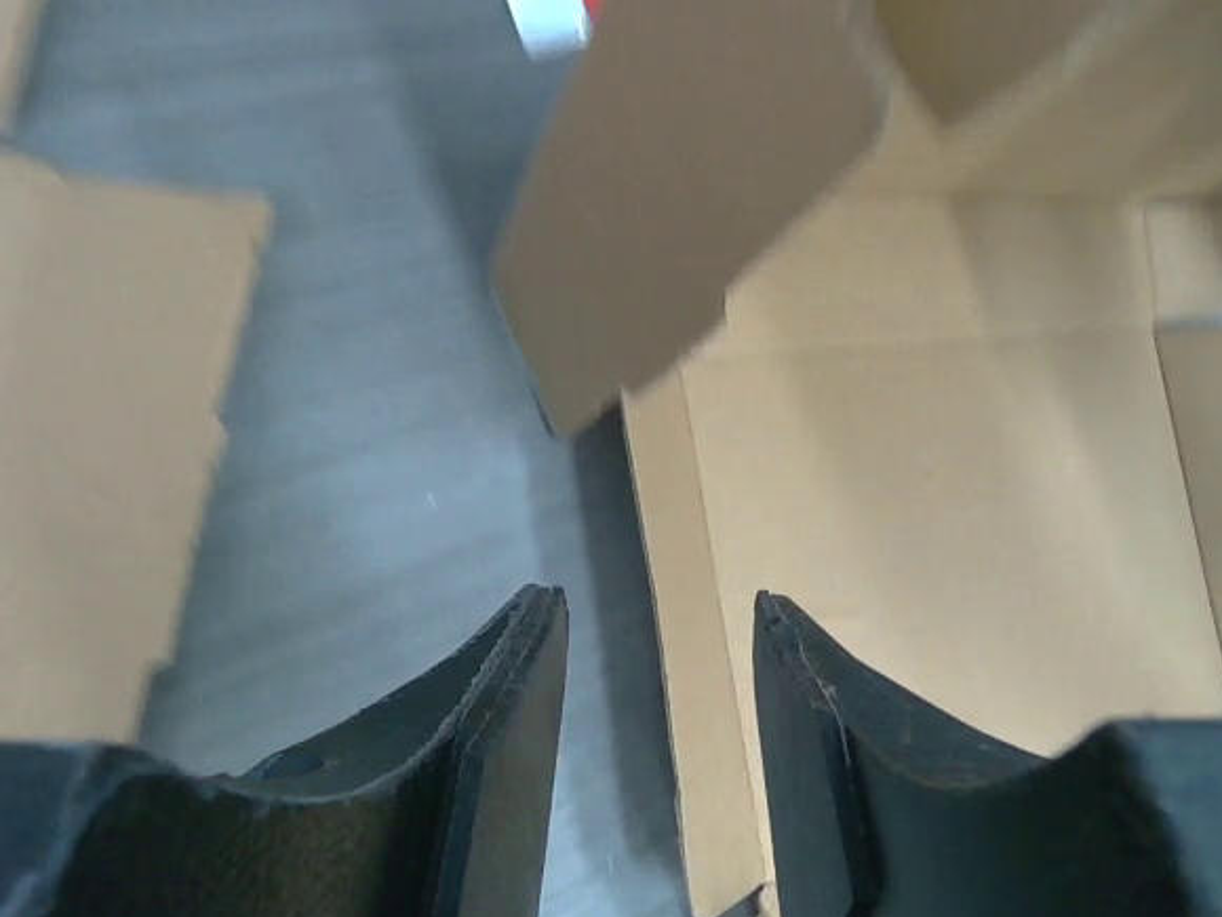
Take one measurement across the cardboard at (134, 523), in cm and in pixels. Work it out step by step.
True span ≈ 14.8 cm
Opposite edges: (134, 186), (134, 736)
Span in pixels = 736 - 186 = 550 px
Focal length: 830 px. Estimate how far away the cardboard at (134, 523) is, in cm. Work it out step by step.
Distance = focal length · true span / span in pixels = 830 · 14.8 / 550 = 22.3 cm
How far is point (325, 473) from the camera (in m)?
0.239
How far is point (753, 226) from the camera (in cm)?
16.1
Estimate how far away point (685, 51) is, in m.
0.154
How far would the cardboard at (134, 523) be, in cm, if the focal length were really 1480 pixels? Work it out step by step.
Distance = focal length · true span / span in pixels = 1480 · 14.8 / 550 = 39.8 cm
